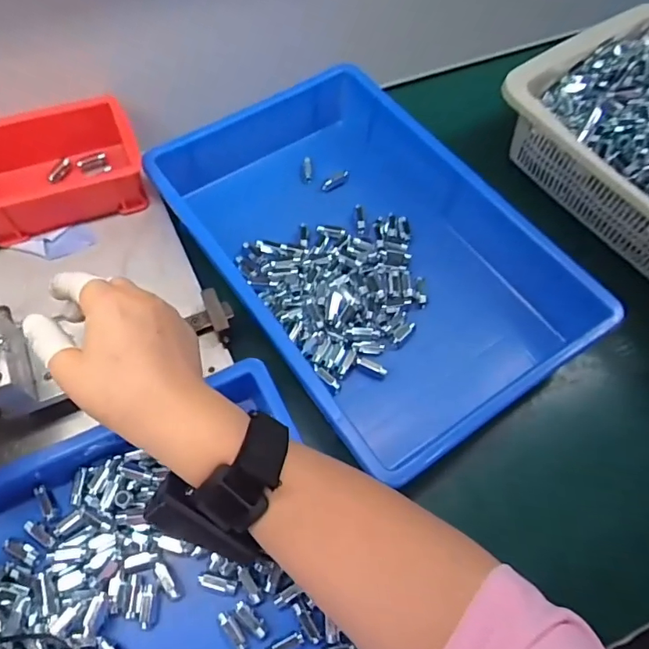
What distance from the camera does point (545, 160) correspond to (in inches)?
20.10

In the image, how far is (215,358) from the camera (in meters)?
0.401

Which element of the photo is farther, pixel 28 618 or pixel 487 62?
pixel 487 62

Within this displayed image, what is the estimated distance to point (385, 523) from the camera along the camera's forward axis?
0.297m

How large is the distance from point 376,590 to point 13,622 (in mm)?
244

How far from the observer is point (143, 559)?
1.115 ft

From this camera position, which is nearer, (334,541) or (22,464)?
(334,541)

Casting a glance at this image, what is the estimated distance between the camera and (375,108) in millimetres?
524

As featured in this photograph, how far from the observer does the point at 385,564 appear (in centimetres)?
29.0

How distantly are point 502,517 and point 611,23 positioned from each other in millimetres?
512

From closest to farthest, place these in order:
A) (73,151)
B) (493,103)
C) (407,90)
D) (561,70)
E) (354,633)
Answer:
(354,633)
(73,151)
(561,70)
(493,103)
(407,90)

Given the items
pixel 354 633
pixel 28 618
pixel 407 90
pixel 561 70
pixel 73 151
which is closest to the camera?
pixel 354 633

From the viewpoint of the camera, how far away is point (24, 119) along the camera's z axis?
43.7 centimetres

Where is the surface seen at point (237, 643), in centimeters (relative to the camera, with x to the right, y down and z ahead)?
(-5.9, 21.4, 31.8)

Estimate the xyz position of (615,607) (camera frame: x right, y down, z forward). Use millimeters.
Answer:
(222, 219, 385)

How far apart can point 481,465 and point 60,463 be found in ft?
1.123

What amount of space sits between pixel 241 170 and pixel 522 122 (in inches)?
11.27

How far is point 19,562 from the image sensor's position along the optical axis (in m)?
0.333

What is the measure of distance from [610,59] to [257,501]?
1.779 feet

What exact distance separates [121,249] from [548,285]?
1.227 feet

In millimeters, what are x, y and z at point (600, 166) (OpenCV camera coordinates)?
(239, -136, 457)

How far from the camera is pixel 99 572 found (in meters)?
0.327

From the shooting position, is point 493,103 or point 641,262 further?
point 493,103
